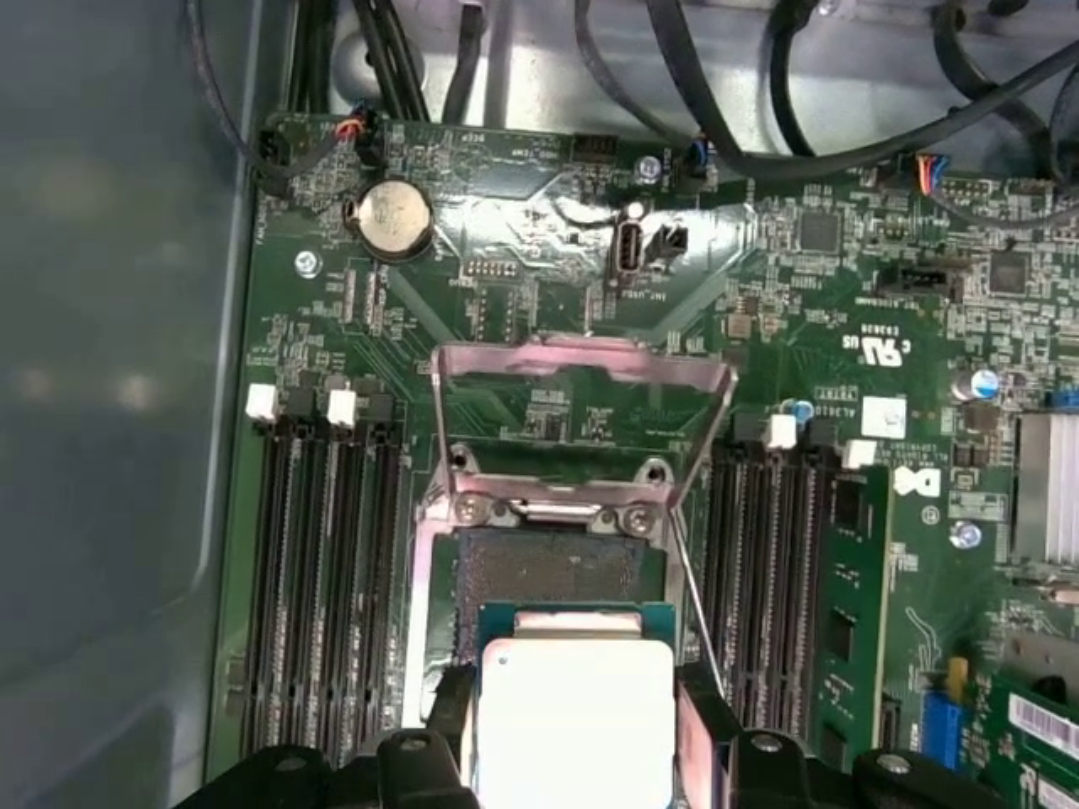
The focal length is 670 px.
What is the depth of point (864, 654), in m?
0.16
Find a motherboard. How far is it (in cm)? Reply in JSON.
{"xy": [815, 363], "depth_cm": 19.4}
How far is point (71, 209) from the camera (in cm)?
11.7
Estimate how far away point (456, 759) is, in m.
0.11
